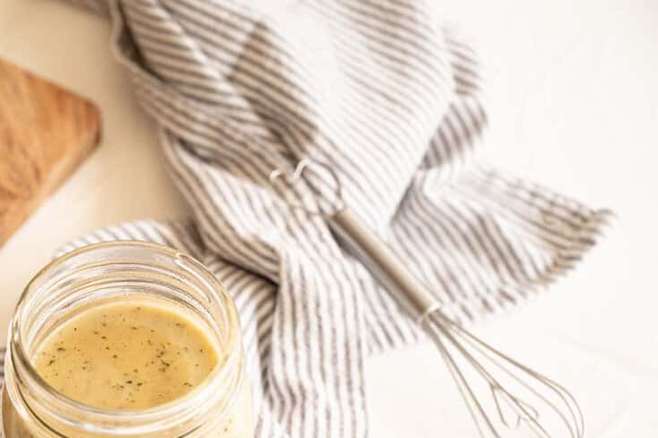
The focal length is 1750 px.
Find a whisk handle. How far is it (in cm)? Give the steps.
Position in the image: (383, 263)
Endpoints: (335, 212), (429, 314)
Size in pixels = sqrt((429 - 335)**2 + (314 - 212)**2) = 139 px
Physical size ~ 5.5 cm
Depth = focal length * physical size / size in pixels = 1750 * 5.5 / 139 = 69.2 cm
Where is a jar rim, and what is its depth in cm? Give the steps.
Position in the image: (122, 416)
Endpoints: (4, 385), (240, 338)
Size in pixels = sqrt((240 - 4)**2 + (385 - 338)**2) = 241 px
Physical size ~ 7.2 cm
Depth = focal length * physical size / size in pixels = 1750 * 7.2 / 241 = 52.3 cm
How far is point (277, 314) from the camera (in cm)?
68.7
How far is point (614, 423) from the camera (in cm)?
66.7
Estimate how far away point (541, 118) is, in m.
0.780
